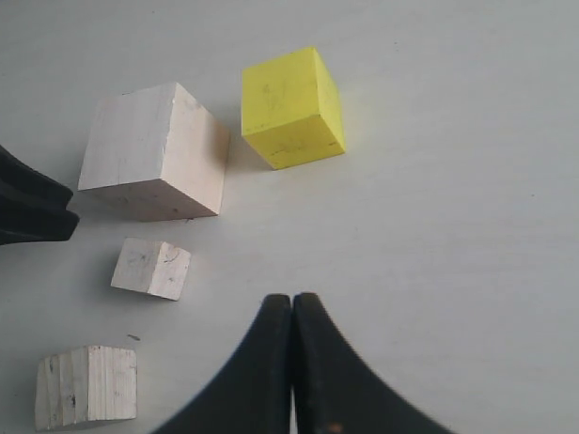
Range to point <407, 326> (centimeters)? 30.0 cm.
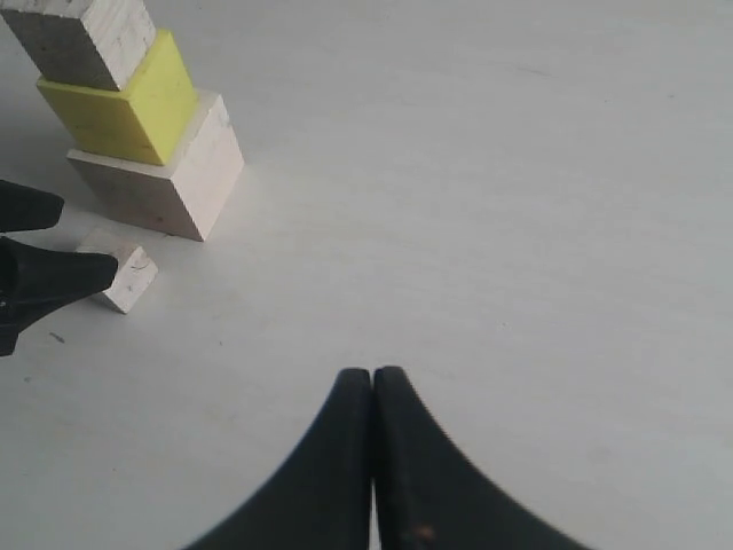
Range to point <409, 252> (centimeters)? 42.6 cm.
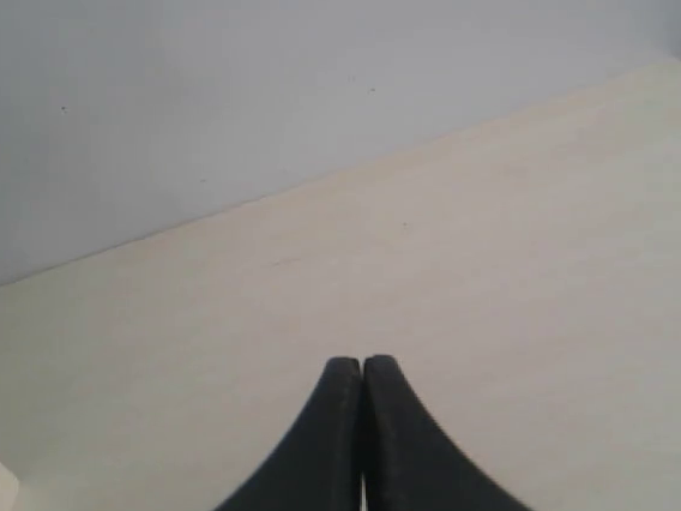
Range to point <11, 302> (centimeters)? 66.5 cm.
